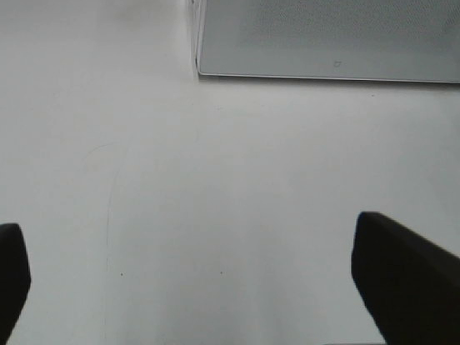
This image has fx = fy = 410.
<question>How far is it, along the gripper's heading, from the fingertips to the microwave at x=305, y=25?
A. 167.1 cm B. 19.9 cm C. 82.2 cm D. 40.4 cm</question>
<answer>D</answer>
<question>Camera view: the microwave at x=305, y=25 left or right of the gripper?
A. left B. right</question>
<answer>B</answer>
